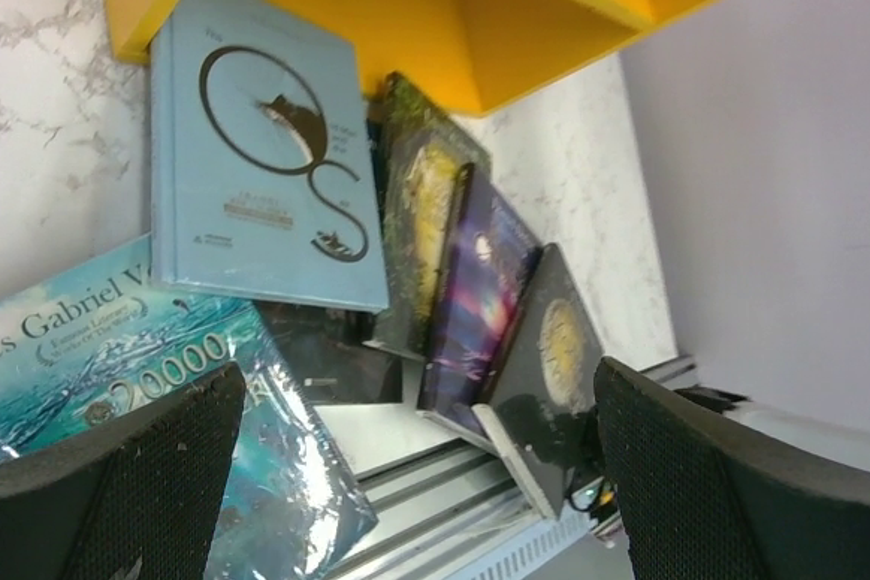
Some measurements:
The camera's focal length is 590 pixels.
Projected onto the approach axis, the distance from the fingertips to the book at (262, 175) comes to 7.8 inches.
Relative to the end effector, the book at (262, 175) falls on the left.
